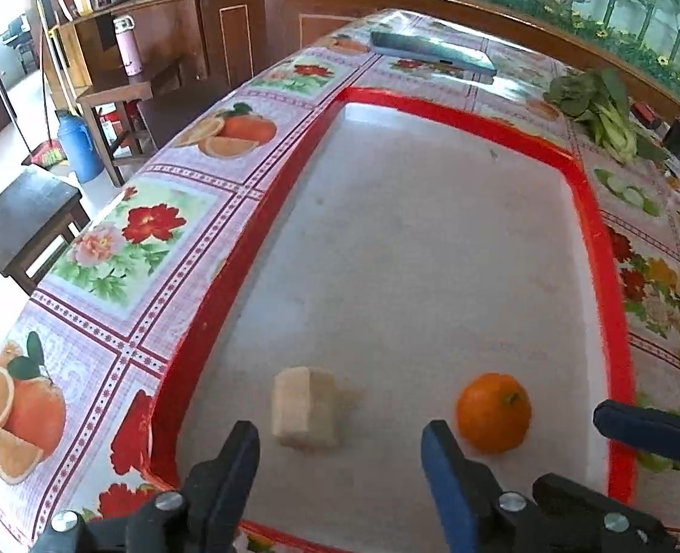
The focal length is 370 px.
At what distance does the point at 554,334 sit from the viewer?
0.596ft

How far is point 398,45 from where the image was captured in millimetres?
409

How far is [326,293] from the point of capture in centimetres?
18.7

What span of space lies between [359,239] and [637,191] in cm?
31.7

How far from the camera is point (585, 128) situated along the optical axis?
0.358 metres

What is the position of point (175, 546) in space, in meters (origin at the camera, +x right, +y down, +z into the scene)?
(-0.035, 0.055, 0.057)

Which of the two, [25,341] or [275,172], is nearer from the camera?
[25,341]

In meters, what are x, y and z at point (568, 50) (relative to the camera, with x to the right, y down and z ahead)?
(0.743, -0.787, 0.896)

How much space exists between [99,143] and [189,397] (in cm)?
152.8

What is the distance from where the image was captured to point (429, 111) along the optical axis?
0.273 meters

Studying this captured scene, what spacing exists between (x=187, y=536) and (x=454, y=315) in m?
0.159

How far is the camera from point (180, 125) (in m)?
0.831

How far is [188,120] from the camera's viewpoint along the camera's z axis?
844 mm

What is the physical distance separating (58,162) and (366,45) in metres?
1.899

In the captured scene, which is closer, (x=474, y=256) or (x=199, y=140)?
(x=474, y=256)

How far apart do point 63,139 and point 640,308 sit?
1867 millimetres

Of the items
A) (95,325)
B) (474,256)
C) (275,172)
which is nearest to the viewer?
(95,325)

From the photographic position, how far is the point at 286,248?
0.668ft

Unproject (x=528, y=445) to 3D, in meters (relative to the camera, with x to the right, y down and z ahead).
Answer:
(0.089, 0.076, 0.144)

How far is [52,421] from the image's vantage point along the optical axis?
13.4 centimetres

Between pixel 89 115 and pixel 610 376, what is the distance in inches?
63.50

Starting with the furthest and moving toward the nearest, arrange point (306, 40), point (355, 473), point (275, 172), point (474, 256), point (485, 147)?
point (306, 40)
point (485, 147)
point (275, 172)
point (474, 256)
point (355, 473)

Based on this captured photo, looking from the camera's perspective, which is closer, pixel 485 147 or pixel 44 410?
pixel 44 410
